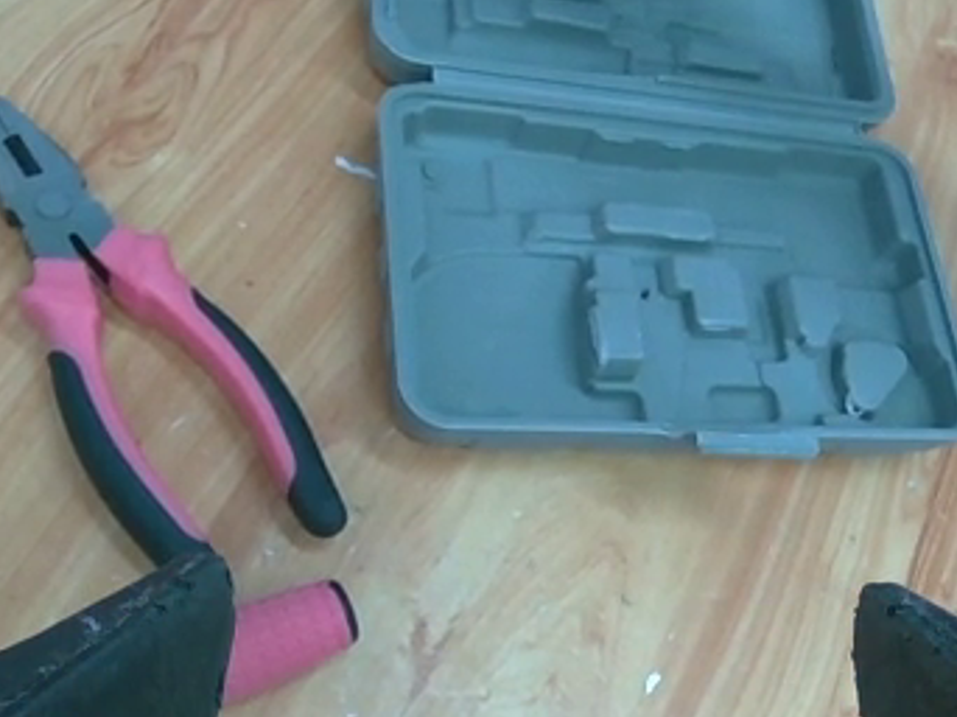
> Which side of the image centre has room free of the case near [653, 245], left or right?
Left.
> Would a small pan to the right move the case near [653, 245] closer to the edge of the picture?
No.
